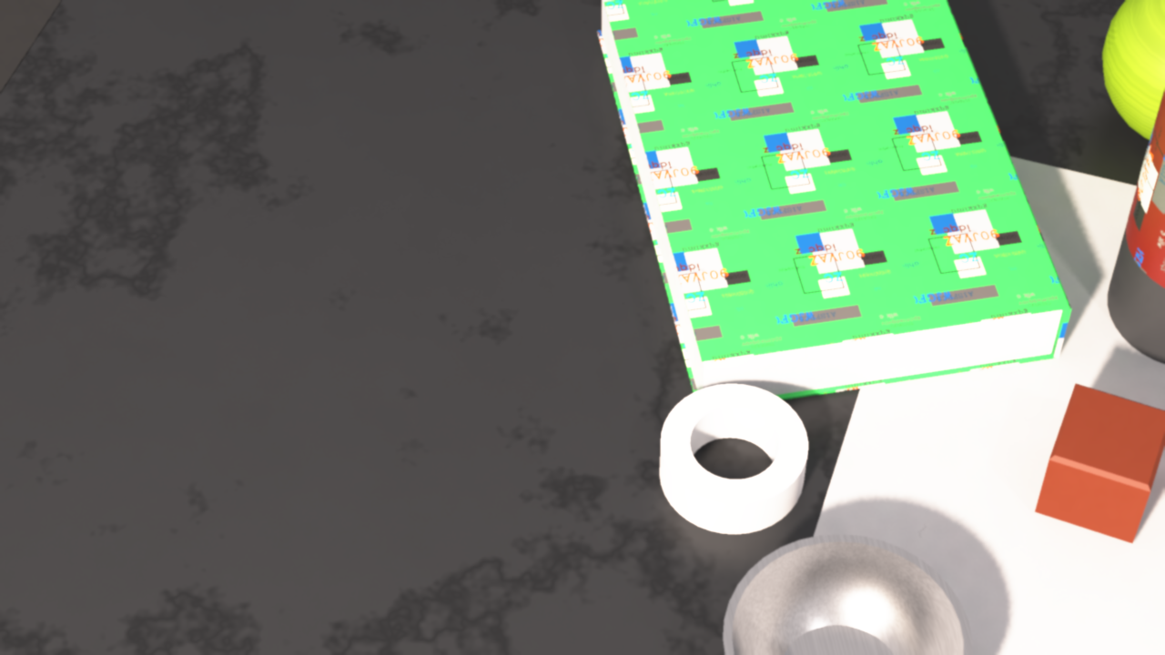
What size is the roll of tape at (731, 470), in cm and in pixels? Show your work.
Physical size ≈ 5.5 cm
Endpoints: (727, 532), (739, 385)
Size in the image = sqrt((739 - 727)^2 + (532 - 385)^2) = 147 px
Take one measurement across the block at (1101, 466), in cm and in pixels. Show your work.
Physical size ≈ 4.8 cm
Endpoints: (1083, 526), (1124, 398)
Size in the image = sqrt((1124 - 1083)^2 + (526 - 398)^2) = 134 px
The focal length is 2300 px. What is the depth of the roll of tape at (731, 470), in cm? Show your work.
Depth = focal length * physical size / size in the image = 2300 * 5.5 / 147 = 86.1 cm
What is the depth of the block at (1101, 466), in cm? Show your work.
Depth = focal length * physical size / size in the image = 2300 * 4.8 / 134 = 82.4 cm
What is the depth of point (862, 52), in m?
0.925
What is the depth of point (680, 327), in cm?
87.6
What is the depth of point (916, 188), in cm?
87.9
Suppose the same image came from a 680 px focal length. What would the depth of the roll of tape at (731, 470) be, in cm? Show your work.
Depth = focal length * physical size / size in the image = 680 * 5.5 / 147 = 25.4 cm
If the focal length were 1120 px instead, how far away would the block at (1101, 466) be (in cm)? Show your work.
Depth = focal length * physical size / size in the image = 1120 * 4.8 / 134 = 40.1 cm
